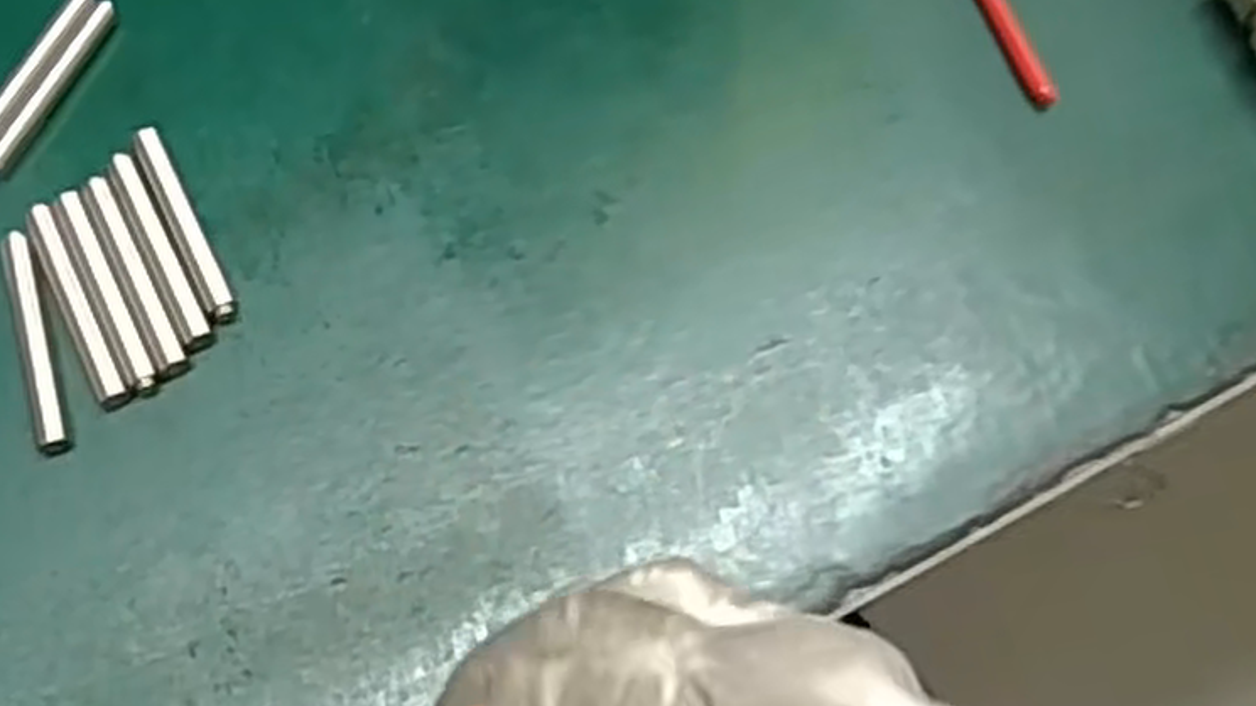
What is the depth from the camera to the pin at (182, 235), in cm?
32.5
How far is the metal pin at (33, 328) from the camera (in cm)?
31.0
